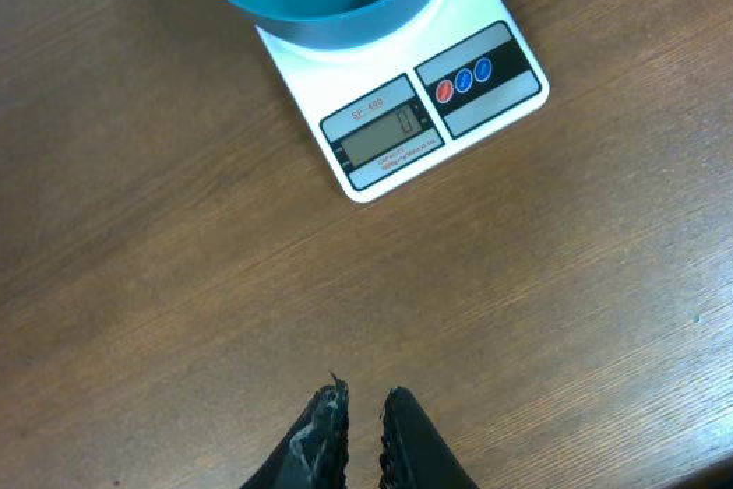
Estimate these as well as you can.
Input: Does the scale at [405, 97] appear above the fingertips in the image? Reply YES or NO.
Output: YES
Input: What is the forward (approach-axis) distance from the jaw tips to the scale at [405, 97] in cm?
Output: 24.6
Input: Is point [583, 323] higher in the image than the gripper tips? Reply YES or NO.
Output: YES
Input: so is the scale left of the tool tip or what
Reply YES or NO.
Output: NO
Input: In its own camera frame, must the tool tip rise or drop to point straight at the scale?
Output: up
